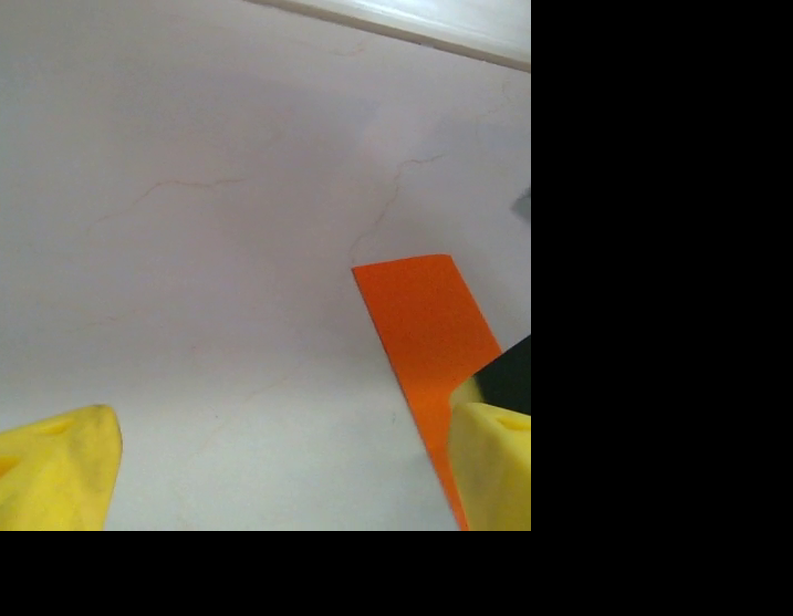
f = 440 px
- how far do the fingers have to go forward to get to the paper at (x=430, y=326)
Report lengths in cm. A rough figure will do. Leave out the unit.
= 21
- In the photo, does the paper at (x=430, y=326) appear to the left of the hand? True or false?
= false
